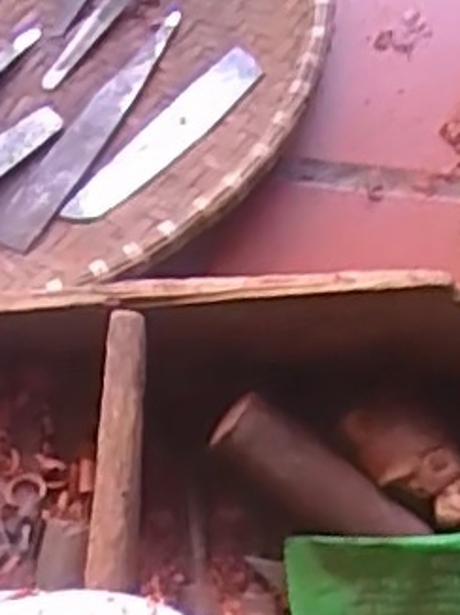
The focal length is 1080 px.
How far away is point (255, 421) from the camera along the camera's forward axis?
35.6 cm

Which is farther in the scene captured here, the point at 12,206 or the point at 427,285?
the point at 12,206

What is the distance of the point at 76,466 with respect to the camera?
372 millimetres

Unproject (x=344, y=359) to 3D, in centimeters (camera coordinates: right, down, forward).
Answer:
(3.9, 1.8, 37.5)

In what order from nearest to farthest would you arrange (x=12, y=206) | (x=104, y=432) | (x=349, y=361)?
(x=104, y=432) → (x=349, y=361) → (x=12, y=206)

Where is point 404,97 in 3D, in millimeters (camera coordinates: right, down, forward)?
(78, -95, 492)

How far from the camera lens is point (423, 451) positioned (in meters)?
0.362

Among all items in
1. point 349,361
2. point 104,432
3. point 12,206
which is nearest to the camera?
point 104,432

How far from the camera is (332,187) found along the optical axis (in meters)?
0.478

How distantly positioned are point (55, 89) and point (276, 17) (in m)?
0.106

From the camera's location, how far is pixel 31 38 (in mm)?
496

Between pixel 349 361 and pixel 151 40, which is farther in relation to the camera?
pixel 151 40

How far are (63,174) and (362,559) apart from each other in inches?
8.37

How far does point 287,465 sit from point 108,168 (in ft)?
0.572

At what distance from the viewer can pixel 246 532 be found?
1.192 feet

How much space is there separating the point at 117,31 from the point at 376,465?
0.810 ft

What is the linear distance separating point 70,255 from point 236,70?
11.7 cm

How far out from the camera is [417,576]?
1.143 ft

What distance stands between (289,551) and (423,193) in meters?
0.187

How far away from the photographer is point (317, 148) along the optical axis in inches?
18.86

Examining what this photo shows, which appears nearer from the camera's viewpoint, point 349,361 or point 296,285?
point 296,285

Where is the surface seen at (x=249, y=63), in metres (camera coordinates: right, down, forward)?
(0.009, -0.110, 0.489)

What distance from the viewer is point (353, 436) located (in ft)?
1.179
